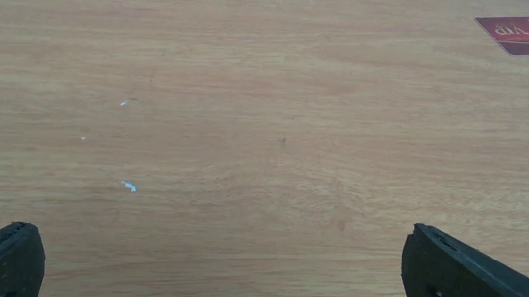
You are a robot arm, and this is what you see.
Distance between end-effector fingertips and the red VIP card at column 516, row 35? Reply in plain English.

Straight-line range from the fingertips to the red VIP card at column 516, row 35: 36.2 centimetres.

